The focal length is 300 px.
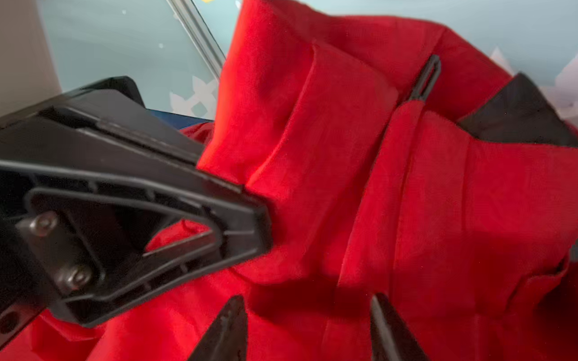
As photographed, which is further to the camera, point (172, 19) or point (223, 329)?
point (172, 19)

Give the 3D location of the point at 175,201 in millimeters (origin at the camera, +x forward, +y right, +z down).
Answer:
(92, -33, 5)

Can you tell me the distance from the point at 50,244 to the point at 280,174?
0.08 metres

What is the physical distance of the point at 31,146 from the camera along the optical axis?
9.3 centimetres

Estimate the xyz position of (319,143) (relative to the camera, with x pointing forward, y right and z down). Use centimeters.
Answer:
(8.7, 0.9, -1.1)

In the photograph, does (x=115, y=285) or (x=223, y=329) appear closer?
(x=223, y=329)

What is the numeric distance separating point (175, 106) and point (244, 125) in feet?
2.12

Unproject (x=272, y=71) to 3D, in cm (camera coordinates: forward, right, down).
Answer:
(8.0, -0.4, -2.8)

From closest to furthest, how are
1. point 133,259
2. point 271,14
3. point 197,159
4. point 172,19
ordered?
point 271,14 → point 197,159 → point 133,259 → point 172,19

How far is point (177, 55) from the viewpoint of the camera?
2.096 feet

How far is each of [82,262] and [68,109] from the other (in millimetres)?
49

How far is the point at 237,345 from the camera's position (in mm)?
92

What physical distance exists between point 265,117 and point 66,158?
0.192ft

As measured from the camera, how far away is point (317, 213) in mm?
96

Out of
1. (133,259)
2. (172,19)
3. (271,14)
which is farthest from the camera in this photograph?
(172,19)

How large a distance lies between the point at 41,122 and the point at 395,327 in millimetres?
121

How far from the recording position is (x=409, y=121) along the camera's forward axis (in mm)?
101

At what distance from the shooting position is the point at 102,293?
0.11 metres

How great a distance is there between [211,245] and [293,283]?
0.115ft

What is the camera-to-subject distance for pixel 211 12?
0.58 m

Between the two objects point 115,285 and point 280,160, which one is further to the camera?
point 115,285

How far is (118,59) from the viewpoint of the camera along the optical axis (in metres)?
0.58

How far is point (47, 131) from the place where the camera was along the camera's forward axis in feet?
0.32
